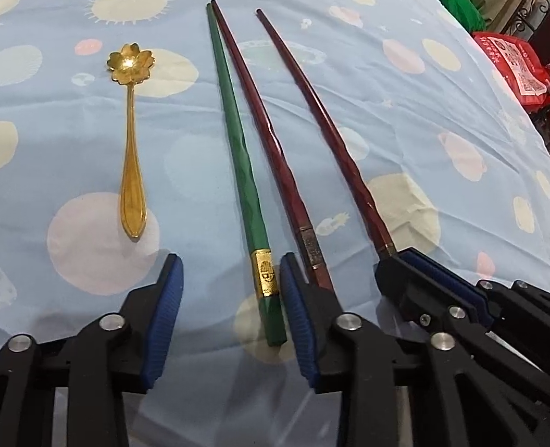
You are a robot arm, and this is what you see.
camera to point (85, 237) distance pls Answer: 118 millimetres
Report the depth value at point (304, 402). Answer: 118 millimetres
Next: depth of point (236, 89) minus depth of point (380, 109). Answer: -28 millimetres
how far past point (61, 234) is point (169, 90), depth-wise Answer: 47 millimetres
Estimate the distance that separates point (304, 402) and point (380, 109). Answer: 183 millimetres
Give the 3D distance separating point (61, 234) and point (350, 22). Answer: 287 millimetres
